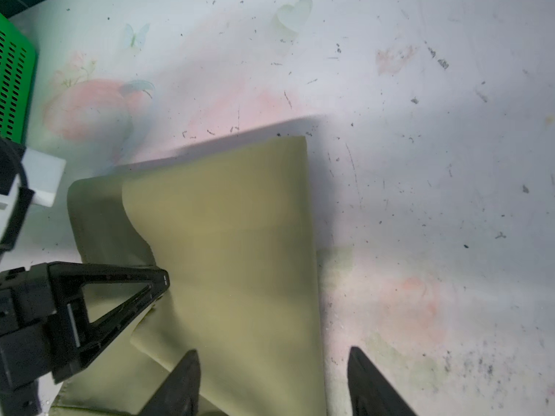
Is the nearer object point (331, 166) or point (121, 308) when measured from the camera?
point (121, 308)

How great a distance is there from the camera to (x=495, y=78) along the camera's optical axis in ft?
0.607

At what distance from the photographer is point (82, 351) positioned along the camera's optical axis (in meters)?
0.139

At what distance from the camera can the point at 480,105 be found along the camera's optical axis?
18.4cm

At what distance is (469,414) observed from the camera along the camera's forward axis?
0.154 metres

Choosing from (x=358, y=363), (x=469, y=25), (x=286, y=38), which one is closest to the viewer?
(x=358, y=363)

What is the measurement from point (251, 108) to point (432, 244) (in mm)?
183

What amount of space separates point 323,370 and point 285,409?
36mm

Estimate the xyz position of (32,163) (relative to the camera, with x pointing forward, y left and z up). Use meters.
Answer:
(0.145, 0.150, 0.025)

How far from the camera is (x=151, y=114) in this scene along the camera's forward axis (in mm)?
267

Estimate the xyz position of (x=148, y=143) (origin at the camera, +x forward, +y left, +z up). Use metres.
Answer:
(0.261, 0.139, 0.064)

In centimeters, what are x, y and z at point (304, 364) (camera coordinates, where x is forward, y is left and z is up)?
(17.1, -1.8, -10.3)

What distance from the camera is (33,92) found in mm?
332

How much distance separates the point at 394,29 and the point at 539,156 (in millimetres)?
135

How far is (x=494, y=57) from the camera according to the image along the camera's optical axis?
18.8cm

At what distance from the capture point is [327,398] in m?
0.175

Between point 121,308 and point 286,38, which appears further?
point 286,38

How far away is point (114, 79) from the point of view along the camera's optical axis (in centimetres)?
29.2

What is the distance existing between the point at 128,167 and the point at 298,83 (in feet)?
0.642

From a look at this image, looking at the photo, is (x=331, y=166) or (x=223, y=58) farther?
(x=223, y=58)

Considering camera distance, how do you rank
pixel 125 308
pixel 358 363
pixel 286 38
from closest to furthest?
pixel 358 363 < pixel 125 308 < pixel 286 38

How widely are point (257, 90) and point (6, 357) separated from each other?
0.794 ft

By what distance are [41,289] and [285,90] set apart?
0.720 ft
